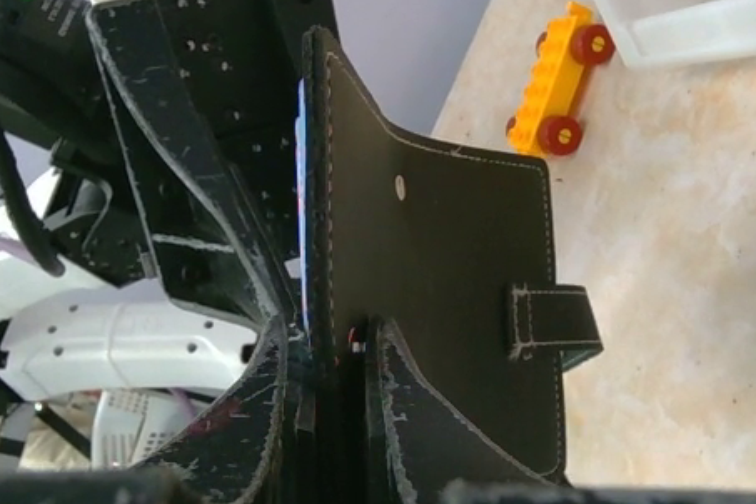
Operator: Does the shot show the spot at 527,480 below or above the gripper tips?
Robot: The spot at 527,480 appears below the gripper tips in the shot.
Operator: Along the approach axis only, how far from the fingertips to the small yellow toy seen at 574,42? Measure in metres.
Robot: Something like 0.327 metres.
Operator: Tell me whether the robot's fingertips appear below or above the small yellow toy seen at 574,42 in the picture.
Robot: The robot's fingertips appear below the small yellow toy seen at 574,42 in the picture.
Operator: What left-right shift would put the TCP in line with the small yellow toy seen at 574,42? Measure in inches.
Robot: Maybe 5.8 inches to the right.
